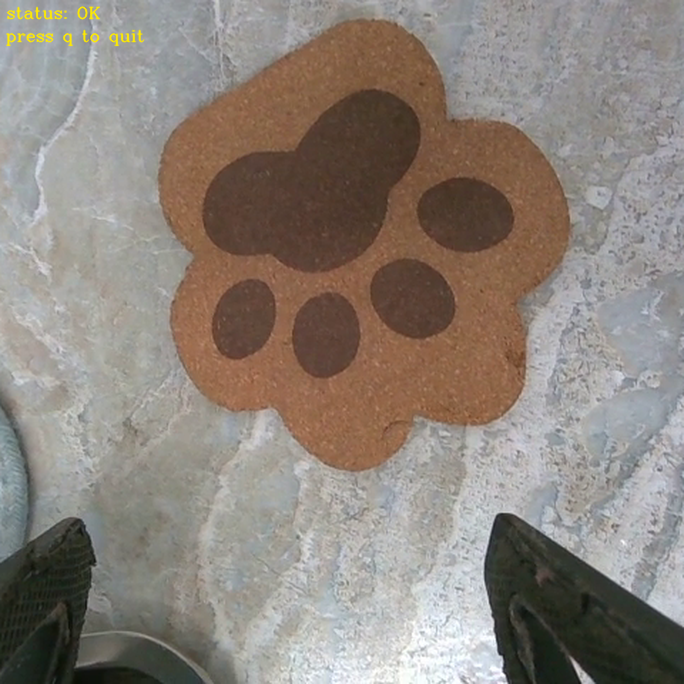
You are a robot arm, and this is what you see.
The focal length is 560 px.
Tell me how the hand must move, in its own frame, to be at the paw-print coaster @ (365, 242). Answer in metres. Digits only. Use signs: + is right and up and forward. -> 0.022, 0.029, 0.085
